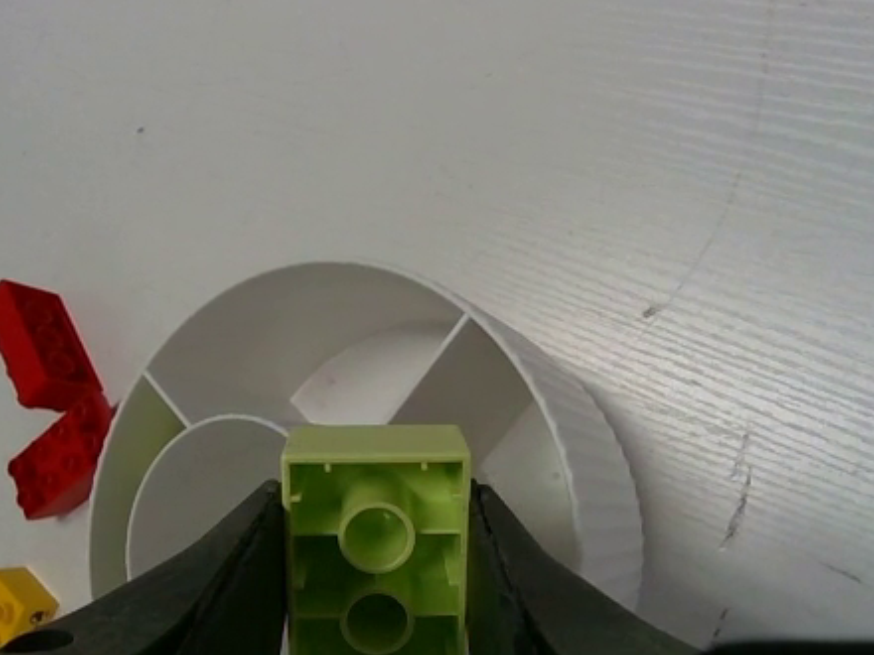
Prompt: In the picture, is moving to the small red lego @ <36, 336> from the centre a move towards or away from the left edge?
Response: Towards.

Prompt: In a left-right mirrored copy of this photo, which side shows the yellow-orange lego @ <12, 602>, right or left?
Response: Right.

